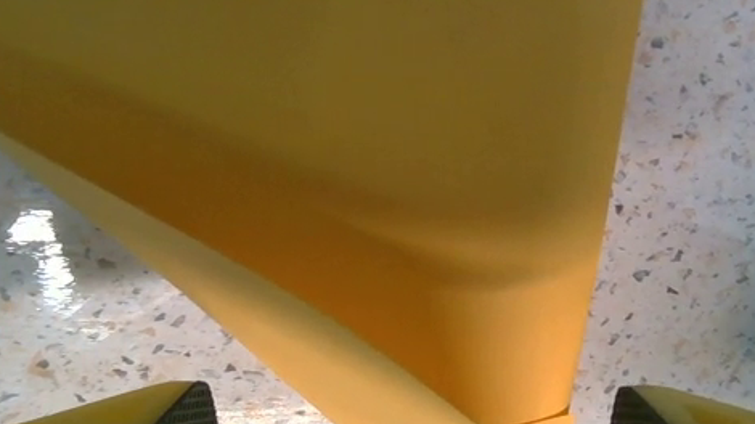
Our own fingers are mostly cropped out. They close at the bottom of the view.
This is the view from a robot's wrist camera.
Prompt: How do I reposition the tool tip sideways and up or down so it's aimed at the plane at (371, 121)?
Response: left by 7 millimeters; up by 36 millimeters

Prompt: How far is it, along the gripper's heading, from the fingertips to the plane at (371, 121)?
Response: 27 millimeters

